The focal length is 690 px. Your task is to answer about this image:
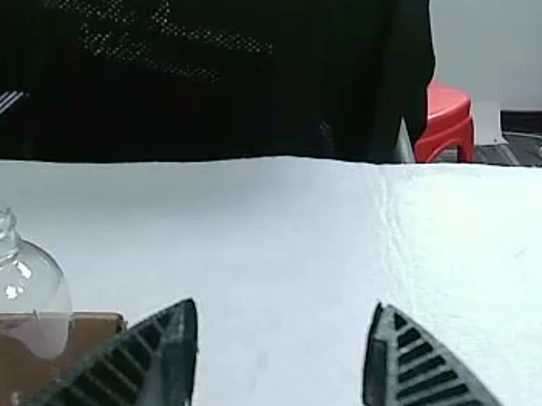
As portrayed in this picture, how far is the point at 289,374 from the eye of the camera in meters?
0.32

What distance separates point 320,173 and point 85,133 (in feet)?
0.94

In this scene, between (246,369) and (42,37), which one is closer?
(246,369)

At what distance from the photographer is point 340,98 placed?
63.1 centimetres

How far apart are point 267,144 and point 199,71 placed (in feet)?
0.32

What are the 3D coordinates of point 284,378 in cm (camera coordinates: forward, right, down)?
(32.0, 0.6, 8.1)

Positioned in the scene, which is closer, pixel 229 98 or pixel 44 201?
pixel 44 201

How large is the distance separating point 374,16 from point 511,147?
1.75 meters

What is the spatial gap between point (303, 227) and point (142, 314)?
11.9 centimetres

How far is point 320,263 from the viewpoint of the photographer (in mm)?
398

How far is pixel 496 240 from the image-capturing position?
419mm

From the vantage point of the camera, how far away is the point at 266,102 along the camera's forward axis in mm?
631

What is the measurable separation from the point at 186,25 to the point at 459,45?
5.690 ft

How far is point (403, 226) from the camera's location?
431mm

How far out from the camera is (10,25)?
1.967 ft

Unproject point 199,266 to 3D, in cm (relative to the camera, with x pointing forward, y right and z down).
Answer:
(39.3, -4.0, 3.6)

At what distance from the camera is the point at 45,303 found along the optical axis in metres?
0.23

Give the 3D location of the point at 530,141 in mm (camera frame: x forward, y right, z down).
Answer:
(2234, 814, -194)

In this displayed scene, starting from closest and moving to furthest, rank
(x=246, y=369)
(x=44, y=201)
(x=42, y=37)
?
1. (x=246, y=369)
2. (x=44, y=201)
3. (x=42, y=37)

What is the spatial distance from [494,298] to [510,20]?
1.94m

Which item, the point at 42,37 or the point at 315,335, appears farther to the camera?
the point at 42,37

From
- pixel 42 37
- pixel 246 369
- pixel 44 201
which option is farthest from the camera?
pixel 42 37

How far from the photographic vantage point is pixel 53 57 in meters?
0.61
